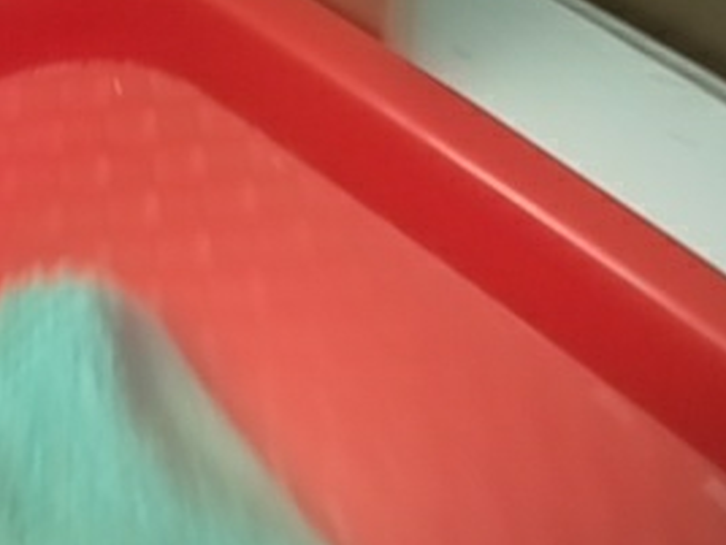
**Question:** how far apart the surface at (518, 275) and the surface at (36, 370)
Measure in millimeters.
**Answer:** 70 mm

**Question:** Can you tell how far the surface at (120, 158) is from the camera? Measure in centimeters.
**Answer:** 15 cm

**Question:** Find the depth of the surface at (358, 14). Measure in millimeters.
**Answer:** 139 mm

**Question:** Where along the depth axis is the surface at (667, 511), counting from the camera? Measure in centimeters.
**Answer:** 13 cm

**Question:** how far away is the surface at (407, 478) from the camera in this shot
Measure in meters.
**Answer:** 0.13 m

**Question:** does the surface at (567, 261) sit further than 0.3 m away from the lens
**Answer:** No

